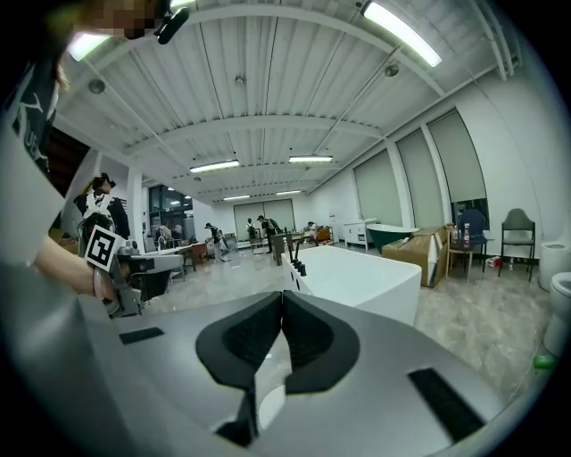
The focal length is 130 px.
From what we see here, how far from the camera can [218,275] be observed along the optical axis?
9.974ft

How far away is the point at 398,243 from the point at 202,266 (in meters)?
5.288

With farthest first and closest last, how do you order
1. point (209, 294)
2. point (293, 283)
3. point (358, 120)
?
point (358, 120)
point (209, 294)
point (293, 283)

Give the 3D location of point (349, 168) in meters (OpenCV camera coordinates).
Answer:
(2.279, -2.024, 4.215)

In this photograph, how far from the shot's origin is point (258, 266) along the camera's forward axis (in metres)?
3.532

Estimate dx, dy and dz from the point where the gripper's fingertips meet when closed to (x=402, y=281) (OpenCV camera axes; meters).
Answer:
(0.684, 0.264, 0.479)

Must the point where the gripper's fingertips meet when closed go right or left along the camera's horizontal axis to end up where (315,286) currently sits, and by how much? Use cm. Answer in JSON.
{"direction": "right", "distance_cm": 20.1}

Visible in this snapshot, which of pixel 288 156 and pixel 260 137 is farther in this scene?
pixel 288 156

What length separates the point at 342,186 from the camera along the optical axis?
4.810 m

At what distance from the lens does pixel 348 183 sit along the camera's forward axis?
14.528 feet

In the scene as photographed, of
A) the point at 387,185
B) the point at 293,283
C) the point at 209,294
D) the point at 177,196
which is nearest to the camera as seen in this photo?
the point at 293,283

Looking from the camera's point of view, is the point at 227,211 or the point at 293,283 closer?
the point at 293,283

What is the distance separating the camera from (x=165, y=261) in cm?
19.4

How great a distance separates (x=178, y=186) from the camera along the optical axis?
379.6 cm

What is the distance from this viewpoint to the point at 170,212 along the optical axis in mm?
4591

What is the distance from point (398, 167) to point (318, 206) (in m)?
3.390

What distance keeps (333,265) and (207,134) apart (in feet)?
9.126

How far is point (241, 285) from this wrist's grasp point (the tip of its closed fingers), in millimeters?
2616

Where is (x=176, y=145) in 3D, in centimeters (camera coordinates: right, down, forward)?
(-230.8, -173.5, 214.8)

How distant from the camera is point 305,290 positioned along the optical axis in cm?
85.1

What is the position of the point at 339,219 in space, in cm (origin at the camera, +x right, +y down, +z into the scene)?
(224.6, -28.2, 520.8)

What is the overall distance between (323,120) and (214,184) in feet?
13.463

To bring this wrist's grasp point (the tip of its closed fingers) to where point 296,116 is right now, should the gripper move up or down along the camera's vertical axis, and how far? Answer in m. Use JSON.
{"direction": "up", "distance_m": 2.108}

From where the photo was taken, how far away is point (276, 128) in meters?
2.430

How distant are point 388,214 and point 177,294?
5264 millimetres

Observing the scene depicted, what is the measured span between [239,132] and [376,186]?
3.836 metres
